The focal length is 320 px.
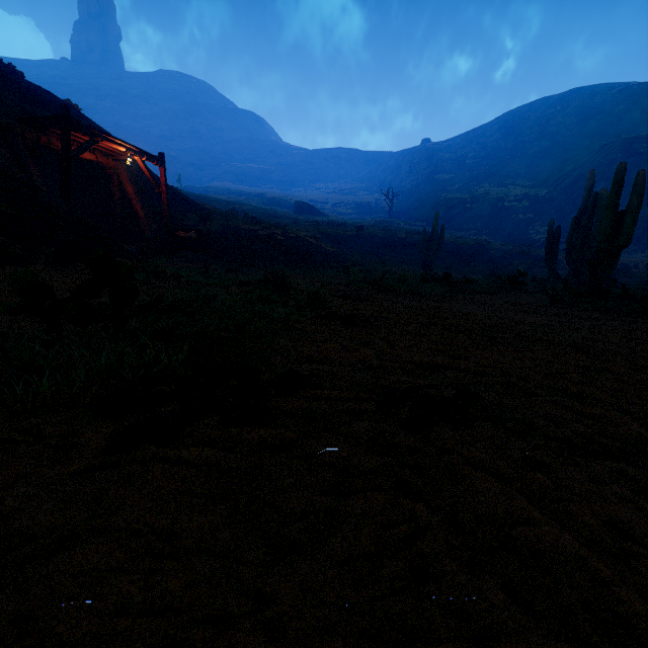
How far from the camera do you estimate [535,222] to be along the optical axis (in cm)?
4666

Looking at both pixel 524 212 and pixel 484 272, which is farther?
pixel 524 212

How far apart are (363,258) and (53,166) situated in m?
19.8

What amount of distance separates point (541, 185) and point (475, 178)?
13.0 m

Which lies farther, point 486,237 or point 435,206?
point 435,206

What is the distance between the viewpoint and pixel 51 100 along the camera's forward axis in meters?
15.4

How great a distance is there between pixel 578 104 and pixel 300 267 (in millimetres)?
88769

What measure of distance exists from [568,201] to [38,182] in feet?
193

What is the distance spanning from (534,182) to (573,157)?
28.6ft

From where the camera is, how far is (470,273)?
23.4 meters

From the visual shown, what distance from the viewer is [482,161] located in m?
73.0

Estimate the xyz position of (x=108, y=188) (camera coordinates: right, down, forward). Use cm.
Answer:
(-1083, -681, 1631)

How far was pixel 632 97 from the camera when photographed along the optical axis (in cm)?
6253

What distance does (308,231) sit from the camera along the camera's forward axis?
28953 mm

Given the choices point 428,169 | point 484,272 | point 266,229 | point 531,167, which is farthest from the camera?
point 428,169

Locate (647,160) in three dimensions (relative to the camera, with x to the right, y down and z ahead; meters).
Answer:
(43.87, -22.17, 43.94)

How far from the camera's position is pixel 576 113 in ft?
225

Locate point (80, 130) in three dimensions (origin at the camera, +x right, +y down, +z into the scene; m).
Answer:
(-8.55, -6.81, 11.38)

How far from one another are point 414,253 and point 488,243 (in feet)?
29.4

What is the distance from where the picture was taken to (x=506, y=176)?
64688 mm

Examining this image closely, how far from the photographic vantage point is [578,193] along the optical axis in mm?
46969

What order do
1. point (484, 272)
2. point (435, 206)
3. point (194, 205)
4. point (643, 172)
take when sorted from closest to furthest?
point (643, 172) → point (194, 205) → point (484, 272) → point (435, 206)

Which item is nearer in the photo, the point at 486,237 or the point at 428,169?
the point at 486,237
